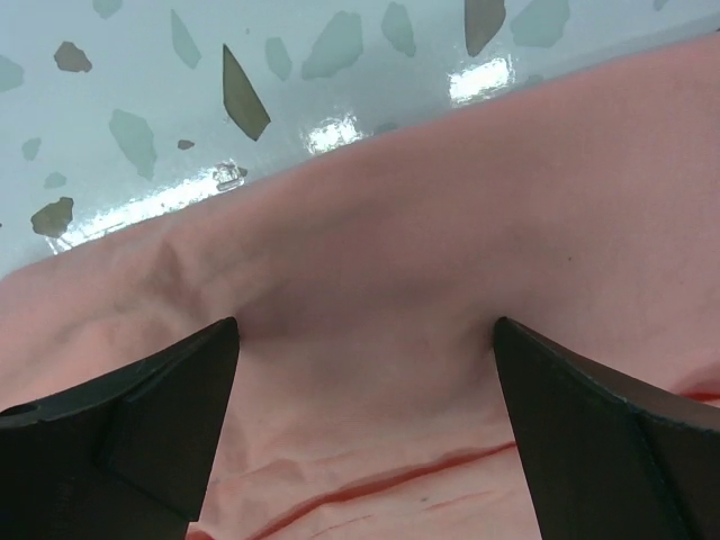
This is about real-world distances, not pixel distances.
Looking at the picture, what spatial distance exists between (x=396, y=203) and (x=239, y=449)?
116mm

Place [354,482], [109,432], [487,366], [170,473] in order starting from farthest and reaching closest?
1. [354,482]
2. [487,366]
3. [170,473]
4. [109,432]

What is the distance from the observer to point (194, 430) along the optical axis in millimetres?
111

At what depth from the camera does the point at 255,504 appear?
0.606ft

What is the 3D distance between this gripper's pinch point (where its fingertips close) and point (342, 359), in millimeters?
17

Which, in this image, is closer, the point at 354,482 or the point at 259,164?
the point at 259,164

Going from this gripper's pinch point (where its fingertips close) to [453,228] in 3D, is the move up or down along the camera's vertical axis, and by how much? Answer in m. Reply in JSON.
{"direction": "up", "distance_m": 0.033}

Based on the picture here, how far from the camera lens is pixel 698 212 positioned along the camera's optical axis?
13.4 cm

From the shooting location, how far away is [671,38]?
4.69 inches

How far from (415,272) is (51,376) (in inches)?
5.62

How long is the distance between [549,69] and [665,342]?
0.10m

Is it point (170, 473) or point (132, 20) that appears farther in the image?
point (132, 20)

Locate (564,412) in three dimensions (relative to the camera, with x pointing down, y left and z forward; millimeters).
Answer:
(30, -43, 97)

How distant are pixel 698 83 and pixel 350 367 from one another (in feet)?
0.45

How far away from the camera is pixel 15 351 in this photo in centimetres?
16.2

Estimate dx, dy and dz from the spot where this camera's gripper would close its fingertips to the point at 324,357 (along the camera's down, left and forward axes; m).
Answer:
(0.011, 0.015, 0.009)

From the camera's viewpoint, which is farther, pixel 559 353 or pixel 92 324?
pixel 92 324

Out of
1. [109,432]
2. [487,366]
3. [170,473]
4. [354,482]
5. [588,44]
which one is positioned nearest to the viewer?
[109,432]

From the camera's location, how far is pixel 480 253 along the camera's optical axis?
0.14m

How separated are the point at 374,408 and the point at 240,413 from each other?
0.169ft

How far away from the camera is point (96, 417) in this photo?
7.2cm

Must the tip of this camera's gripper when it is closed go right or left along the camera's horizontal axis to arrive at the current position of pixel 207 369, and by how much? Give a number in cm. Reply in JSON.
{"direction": "left", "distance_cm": 4.3}

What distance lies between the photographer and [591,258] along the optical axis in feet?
0.46

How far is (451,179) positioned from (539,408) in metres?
0.07

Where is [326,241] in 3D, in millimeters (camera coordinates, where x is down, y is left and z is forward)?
(-12, 14, 144)

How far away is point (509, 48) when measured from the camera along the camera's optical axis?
12.2 centimetres

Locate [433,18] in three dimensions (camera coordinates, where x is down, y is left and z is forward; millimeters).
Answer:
(-71, -18, 121)
